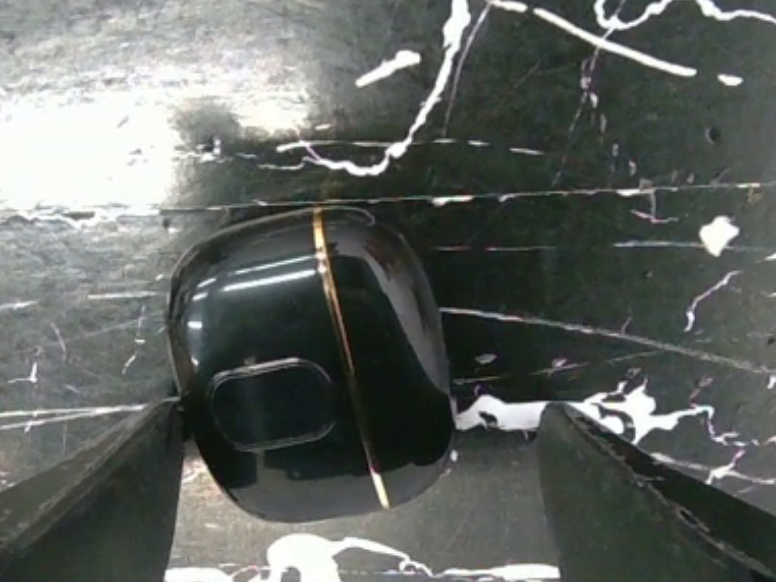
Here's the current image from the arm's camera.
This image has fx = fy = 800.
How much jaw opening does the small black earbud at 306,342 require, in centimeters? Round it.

4

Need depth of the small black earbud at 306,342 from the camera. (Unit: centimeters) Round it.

12

